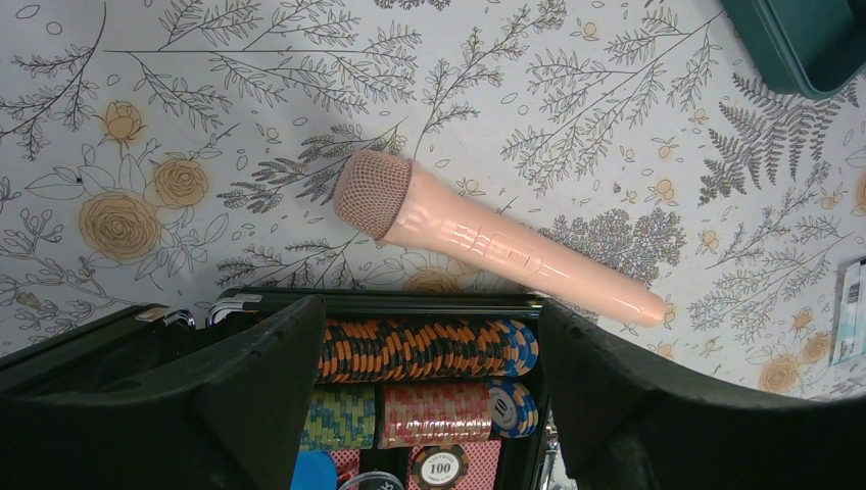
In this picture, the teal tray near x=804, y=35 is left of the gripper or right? right
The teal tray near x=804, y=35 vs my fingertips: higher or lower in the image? higher
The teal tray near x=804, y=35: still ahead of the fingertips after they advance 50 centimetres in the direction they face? no
